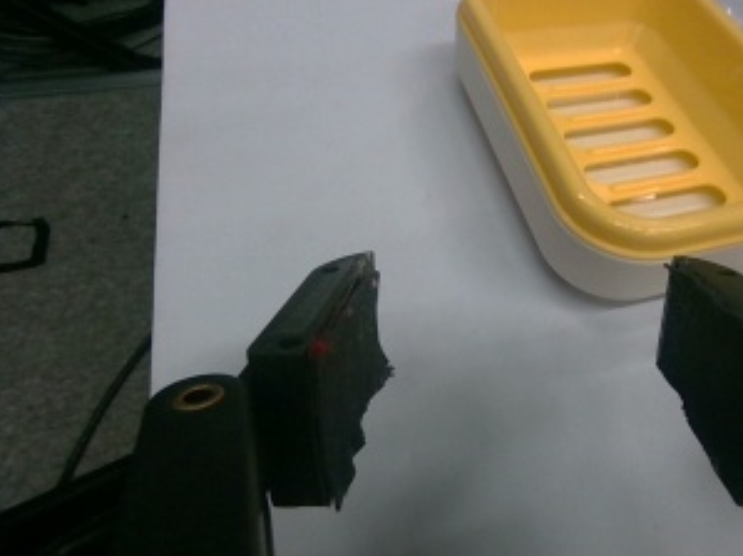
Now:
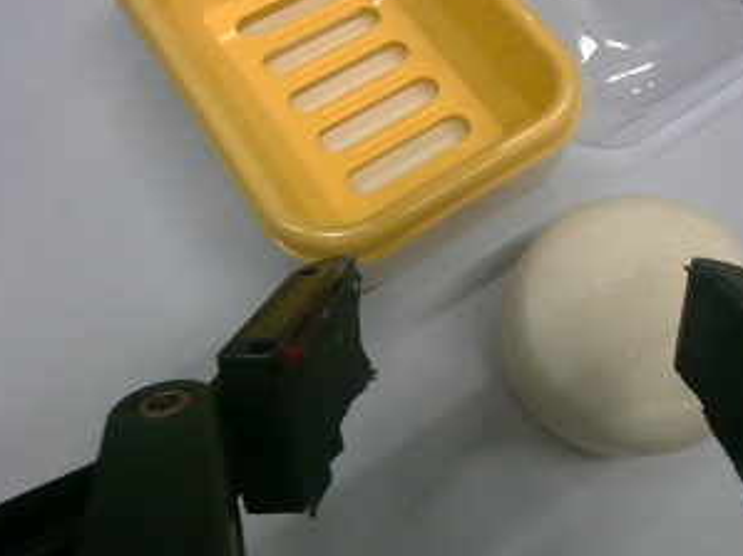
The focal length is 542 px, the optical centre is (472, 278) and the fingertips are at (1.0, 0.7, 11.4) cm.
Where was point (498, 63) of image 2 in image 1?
out of view
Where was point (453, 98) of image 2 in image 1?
[711, 171]
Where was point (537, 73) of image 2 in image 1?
out of view
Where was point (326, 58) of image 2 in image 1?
[601, 114]
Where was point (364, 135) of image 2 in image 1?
[624, 179]
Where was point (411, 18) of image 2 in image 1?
[679, 105]
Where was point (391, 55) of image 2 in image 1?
[653, 132]
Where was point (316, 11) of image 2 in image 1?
[595, 81]
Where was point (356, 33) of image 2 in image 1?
[626, 106]
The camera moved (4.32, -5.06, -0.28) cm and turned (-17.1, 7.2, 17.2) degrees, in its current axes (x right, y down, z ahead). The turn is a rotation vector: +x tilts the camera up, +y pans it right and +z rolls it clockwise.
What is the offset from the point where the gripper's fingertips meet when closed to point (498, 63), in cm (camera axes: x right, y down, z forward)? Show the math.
In image 1: out of view, so can't triangulate
Depth: about 16.6 cm
Right of the camera = (x - centre x) * depth / focal length = (498 - 472) * 16.6 / 542 = 0.8 cm
Down from the camera = (y - centre y) * depth / focal length = (63 - 278) * 16.6 / 542 = -6.6 cm
Offset = (right, down, depth) - fingertips = (0.8, -6.6, 16.6) - (1.0, 0.7, 11.4) = (-0.2, -7.3, 5.2) cm
Between the fingers? no
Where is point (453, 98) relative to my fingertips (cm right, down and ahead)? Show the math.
In image 1: (711, 171)
Lens distortion: small
With the camera's turn undone = (711, 171) rotated by (17.1, -7.2, -17.2) degrees = (589, -67)
Shift in y = -67 - 98 = -165 px
Pixels from centre = -67 - 278 = -345 px
Depth = (focal length * move down - pixels from centre * move ahead) / shift = (542 * (-5.06) - (-345) * (-0.28)) / (-165) = (-2742.52 - 96.6) / (-165) = -2839.12 / (-165) = 17.2 cm
Right of the camera = (x - centre x) * depth / focal length = (453 - 472) * 17.2 / 542 = -0.6 cm
Down from the camera = (y - centre y) * depth / focal length = (98 - 278) * 17.2 / 542 = -5.7 cm
Offset = (right, down, depth) - fingertips = (-0.6, -5.7, 17.2) - (1.0, 0.7, 11.4) = (-1.6, -6.4, 5.8) cm
Between the fingers? no
